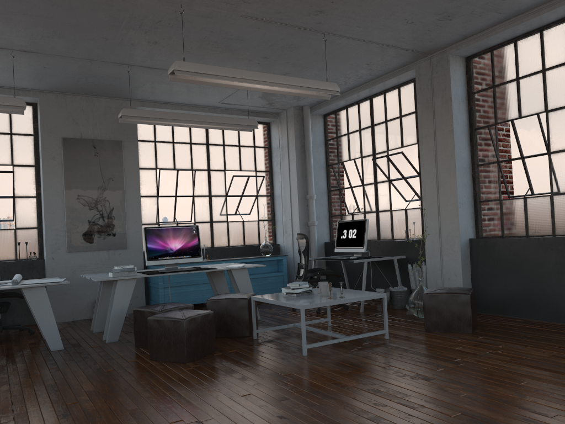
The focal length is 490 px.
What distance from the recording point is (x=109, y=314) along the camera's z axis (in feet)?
18.0

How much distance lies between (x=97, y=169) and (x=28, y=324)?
2387 mm

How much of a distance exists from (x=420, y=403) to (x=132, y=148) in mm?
5966

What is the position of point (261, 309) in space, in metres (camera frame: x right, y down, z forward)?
(-0.30, 1.22, 7.07)

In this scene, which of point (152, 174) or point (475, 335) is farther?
point (152, 174)

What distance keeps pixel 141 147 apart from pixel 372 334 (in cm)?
506

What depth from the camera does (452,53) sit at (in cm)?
596

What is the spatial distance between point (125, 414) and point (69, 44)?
4116mm

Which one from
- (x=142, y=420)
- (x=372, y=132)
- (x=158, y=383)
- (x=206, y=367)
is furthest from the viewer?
(x=372, y=132)

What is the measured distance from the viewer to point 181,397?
334cm

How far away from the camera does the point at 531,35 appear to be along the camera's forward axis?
5420mm

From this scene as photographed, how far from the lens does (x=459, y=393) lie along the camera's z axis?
10.3 feet

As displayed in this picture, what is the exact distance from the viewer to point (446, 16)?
5124 millimetres

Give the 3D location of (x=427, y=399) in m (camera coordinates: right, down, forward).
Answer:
(0.90, 1.09, 3.05)

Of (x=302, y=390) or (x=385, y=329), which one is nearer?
(x=302, y=390)

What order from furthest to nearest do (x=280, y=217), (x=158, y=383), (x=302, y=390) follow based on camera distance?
(x=280, y=217), (x=158, y=383), (x=302, y=390)

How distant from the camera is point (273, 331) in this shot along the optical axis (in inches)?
215

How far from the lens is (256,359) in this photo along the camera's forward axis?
169 inches

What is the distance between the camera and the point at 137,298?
7458 mm

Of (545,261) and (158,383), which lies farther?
(545,261)

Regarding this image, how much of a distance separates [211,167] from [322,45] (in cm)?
344

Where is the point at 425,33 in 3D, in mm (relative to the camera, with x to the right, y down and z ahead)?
(1620, -2174, 5535)

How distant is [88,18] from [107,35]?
1.36 ft
